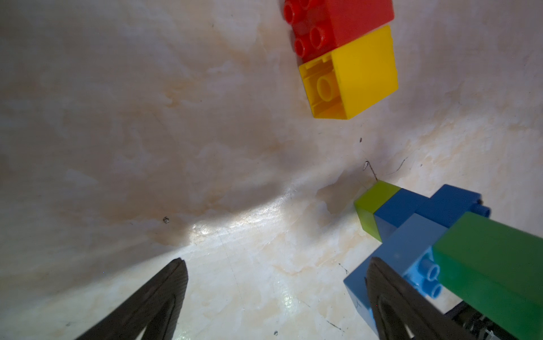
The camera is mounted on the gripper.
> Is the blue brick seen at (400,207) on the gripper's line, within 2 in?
Nope
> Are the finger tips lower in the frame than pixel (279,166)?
Yep
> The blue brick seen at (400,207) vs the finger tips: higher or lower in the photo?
Higher
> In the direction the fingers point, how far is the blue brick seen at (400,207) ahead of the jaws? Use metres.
Approx. 0.042 m
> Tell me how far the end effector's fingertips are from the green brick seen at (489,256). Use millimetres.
Approx. 101 mm
